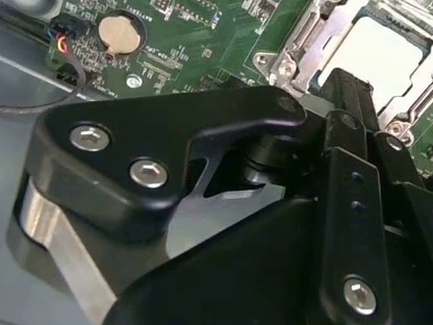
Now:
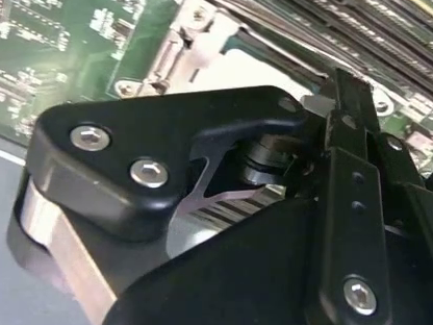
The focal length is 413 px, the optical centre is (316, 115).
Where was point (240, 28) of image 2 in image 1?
[370, 0]
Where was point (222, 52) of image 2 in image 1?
[353, 21]
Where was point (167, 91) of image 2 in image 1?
[301, 59]
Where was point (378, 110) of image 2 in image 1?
out of view
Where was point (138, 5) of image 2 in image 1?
out of view
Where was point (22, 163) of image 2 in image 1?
hidden
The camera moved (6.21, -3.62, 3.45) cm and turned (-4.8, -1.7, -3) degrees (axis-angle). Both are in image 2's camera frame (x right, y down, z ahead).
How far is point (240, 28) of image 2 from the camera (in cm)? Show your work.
In image 1: (370, 0)
Lens distortion: small
Without the rotation = (370, 0) rotated by (4.8, 1.7, 3) degrees = (391, -35)
Disparity in x = 391 - 240 = 151 px
Pixels from centre = 391 - 316 = 75 px
Depth = (focal length * move right - pixels from centre * move ahead) / disparity = (413 * 6.21 - 75 * 3.45) / 151 = (2564.73 - 258.75) / 151 = 2305.98 / 151 = 15.3 cm
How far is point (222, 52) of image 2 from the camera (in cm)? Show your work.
In image 1: (353, 21)
Lens distortion: small
Without the rotation = (353, 21) rotated by (4.8, 1.7, 3) degrees = (372, -14)
Disparity in x = 372 - 222 = 150 px
Pixels from centre = 372 - 316 = 56 px
Depth = (focal length * move right - pixels from centre * move ahead) / disparity = (413 * 6.21 - 56 * 3.45) / 150 = (2564.73 - 193.2) / 150 = 2371.53 / 150 = 15.8 cm
